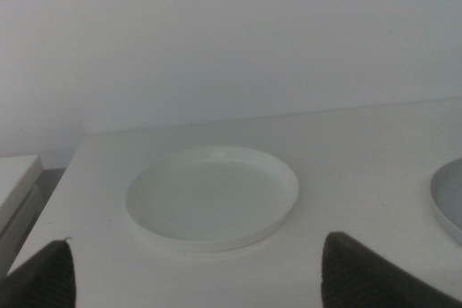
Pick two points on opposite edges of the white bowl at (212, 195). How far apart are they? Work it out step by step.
Actual size ≈ 18.0 cm
Edges: (125, 198), (297, 198)
Size in pixels = 297 − 125 = 172 px
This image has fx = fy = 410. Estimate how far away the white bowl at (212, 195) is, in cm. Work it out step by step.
Depth = focal length × actual size / size in pixels = 410 × 18.0 / 172 = 42.9 cm
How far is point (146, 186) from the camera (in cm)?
47.8
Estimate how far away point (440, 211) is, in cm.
36.1
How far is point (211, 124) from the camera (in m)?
0.62
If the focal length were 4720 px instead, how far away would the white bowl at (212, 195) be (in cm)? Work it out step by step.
Depth = focal length × actual size / size in pixels = 4720 × 18.0 / 172 = 494.0 cm
